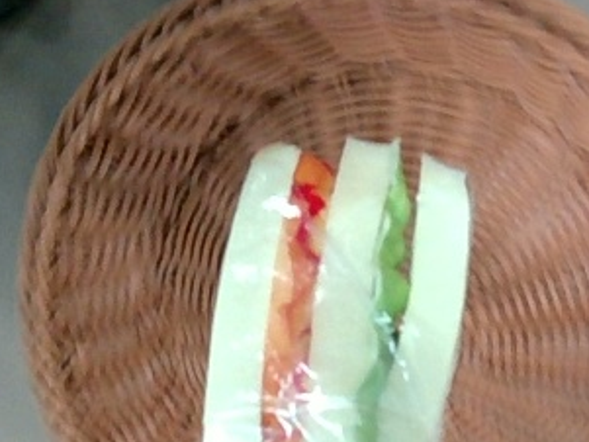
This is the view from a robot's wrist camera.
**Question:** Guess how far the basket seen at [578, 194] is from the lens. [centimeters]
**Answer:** Around 27.3 centimetres.

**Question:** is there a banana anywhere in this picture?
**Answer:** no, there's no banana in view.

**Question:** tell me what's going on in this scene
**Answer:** a sandwich in clear plastic wrap is sitting in a round brown woven basket. it has three slices of pale bread, with an orange and red filling in one layer and something green in the other. a bit of plain grey surface shows beyond the basket's rim.

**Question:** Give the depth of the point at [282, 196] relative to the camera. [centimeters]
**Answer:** Somewhere near 18.7 centimetres.

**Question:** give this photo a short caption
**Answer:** a plastic-wrapped sandwich resting in a brown woven basket.

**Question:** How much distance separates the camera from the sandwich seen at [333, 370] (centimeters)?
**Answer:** 16.3 centimetres or so.

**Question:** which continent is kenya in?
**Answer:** kenya is in africa.

